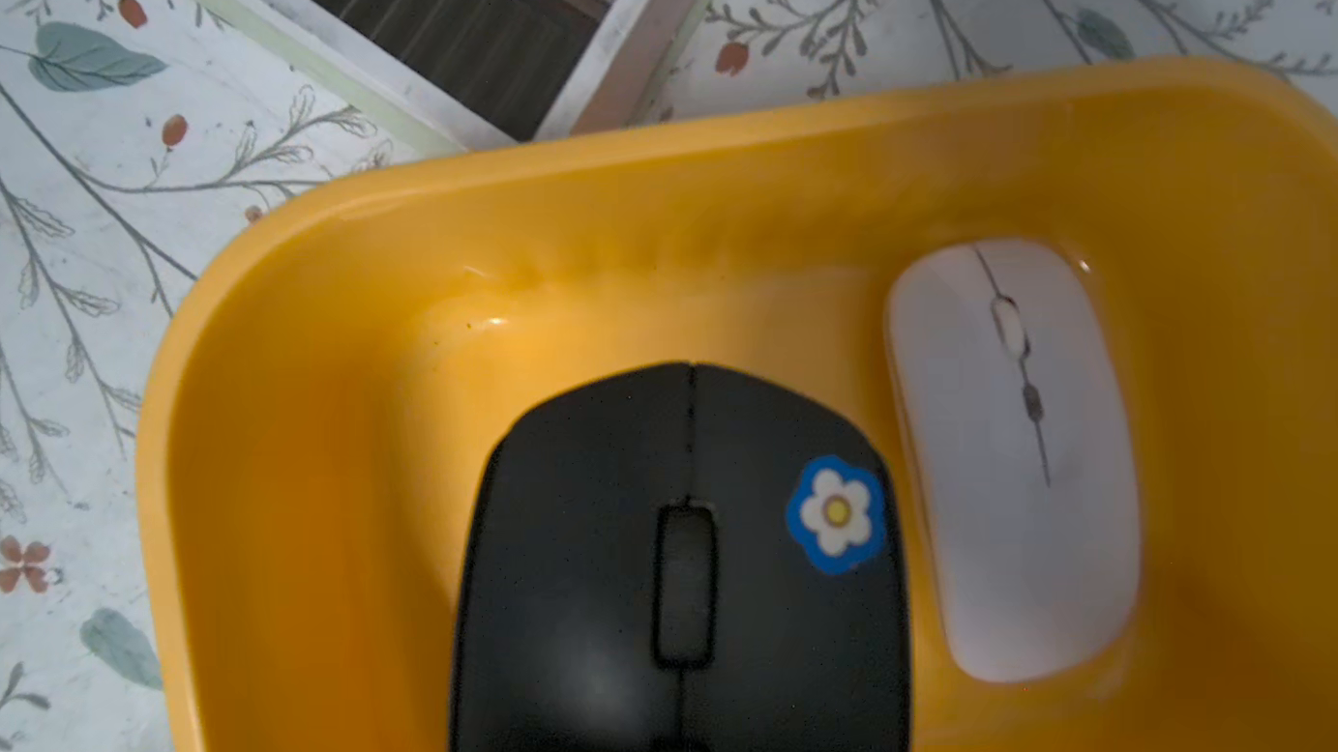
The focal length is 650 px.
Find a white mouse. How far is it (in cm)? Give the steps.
Position in the image: (1017, 429)
Opposite edges: (980, 242), (1063, 669)
Span in pixels = √((1063 − 980)² + (669 − 242)²) = 435 px
True span ≈ 11.1 cm
Depth = focal length × true span ÷ span in pixels = 650 × 11.1 ÷ 435 = 16.6 cm
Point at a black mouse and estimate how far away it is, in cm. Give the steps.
Position in the image: (682, 663)
Opposite edges: (454, 693), (908, 693)
Span in pixels = 908 − 454 = 454 px
True span ≈ 5.0 cm
Depth = focal length × true span ÷ span in pixels = 650 × 5.0 ÷ 454 = 7.2 cm
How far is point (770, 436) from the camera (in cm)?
7.5
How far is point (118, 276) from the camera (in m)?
0.170
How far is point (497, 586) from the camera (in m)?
0.073
